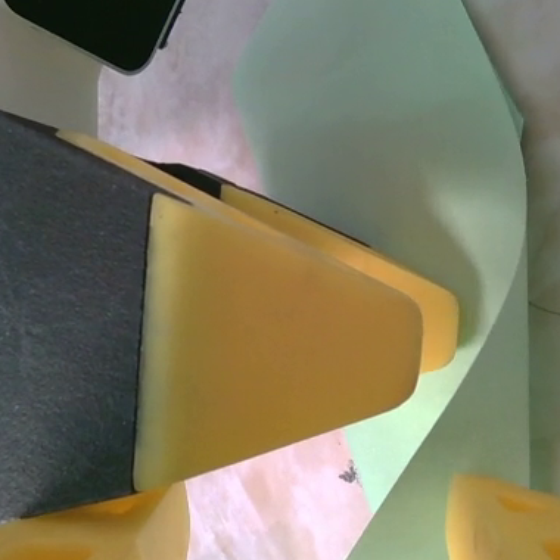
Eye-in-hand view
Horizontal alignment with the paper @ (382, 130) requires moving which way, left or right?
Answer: Right
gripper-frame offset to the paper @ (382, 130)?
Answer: 0.016 m to the right; 0.044 m up; 0.077 m forward
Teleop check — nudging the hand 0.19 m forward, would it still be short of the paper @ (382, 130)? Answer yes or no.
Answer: No
